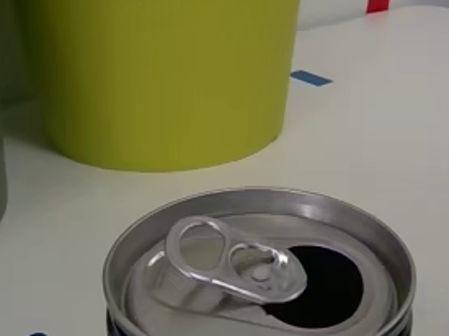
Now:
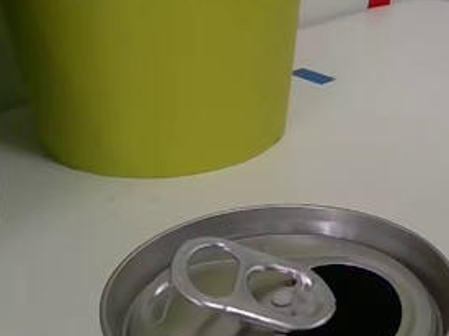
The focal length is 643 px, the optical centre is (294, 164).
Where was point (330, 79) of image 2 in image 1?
[328, 81]
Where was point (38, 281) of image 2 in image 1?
[44, 265]
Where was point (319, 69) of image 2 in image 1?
[317, 71]
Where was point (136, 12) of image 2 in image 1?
[142, 12]
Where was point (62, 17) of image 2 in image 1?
[71, 15]
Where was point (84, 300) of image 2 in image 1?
[87, 284]
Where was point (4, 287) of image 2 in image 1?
[12, 270]
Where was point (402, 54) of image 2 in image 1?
[398, 59]
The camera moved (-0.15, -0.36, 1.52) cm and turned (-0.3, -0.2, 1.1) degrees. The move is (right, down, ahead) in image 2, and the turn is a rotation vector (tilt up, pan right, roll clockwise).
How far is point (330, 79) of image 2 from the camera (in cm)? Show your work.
Match in image 1: (328, 81)
Lens distortion: small
Corrected for the turn = (328, 81) rotated by (0.3, 0.2, -1.1) degrees = (329, 77)
Disparity in y = 77 - 79 = -2 px, too small to triangulate
Depth ≈ 51.0 cm
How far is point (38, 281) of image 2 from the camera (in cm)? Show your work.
Match in image 1: (44, 265)
Lens distortion: small
Corrected for the turn = (44, 265) rotated by (0.3, 0.2, -1.1) degrees = (49, 266)
Disparity in y = 266 - 281 = -15 px
Pixels from centre = 266 - 164 = 102 px
Depth = (focal length × move down - pixels from centre × move ahead) / disparity = (643 × (-0.36) - 102 × 1.52) / (-15) = (-231.48 - 155.04) / (-15) = -386.52 / (-15) = 25.8 cm
